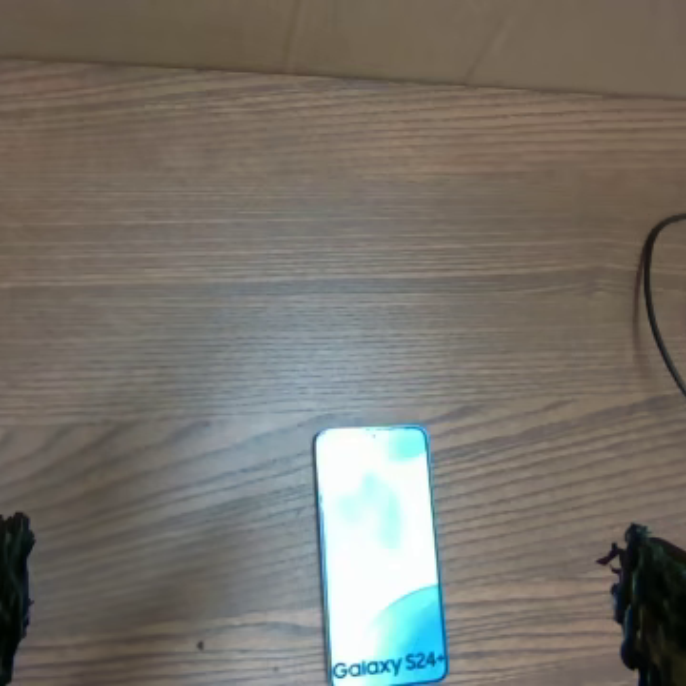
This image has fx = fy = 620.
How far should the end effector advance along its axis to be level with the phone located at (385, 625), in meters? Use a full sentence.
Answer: Only counting the approach direction, the phone located at (385, 625) is forward of the fingertip plane by 0.193 m.
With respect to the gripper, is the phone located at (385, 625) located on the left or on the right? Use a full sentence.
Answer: In this image, the phone located at (385, 625) sits on the gripper's right.
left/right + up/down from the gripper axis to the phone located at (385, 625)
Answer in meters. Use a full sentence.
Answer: The sideways and vertical offset from the gripper's axis to the phone located at (385, 625) is 0.035 m right and 0.249 m down.
